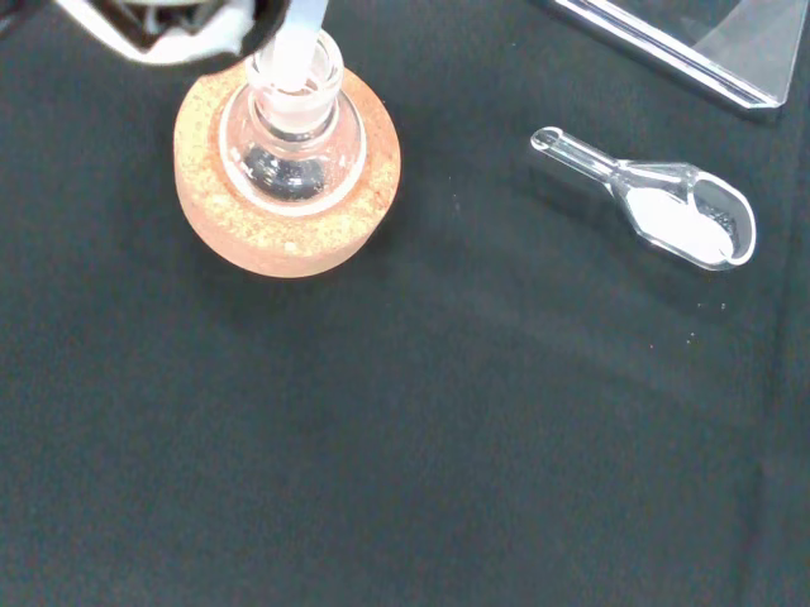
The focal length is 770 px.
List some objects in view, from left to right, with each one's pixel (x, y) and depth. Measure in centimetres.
- round cork ring: [252, 238], 26.0 cm
- clear glass flask: [303, 151], 25.3 cm
- white powder: [657, 213], 33.3 cm
- clear glass scoop: [684, 210], 33.3 cm
- clear plastic tray: [744, 52], 38.1 cm

